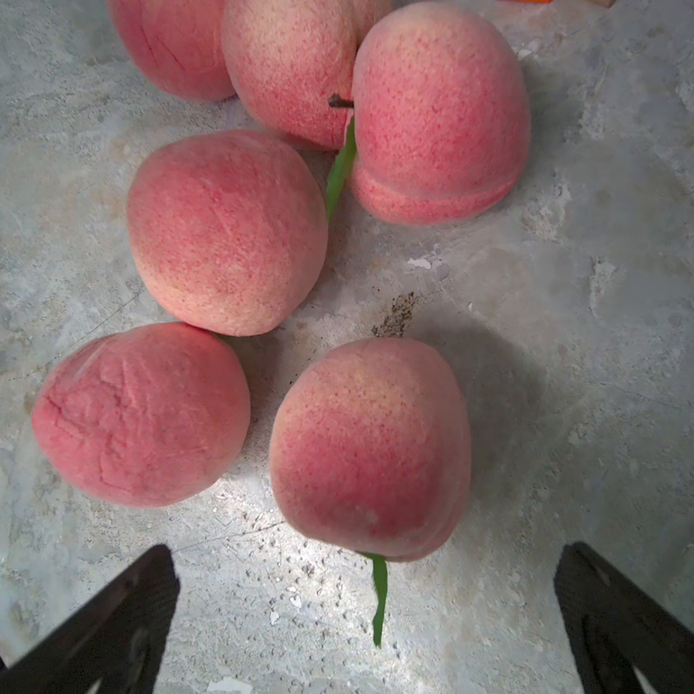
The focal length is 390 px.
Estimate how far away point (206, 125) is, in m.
0.236
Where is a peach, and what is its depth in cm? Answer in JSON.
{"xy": [224, 200], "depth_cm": 13.1}
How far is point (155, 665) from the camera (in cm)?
9.1
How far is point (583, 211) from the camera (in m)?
0.178
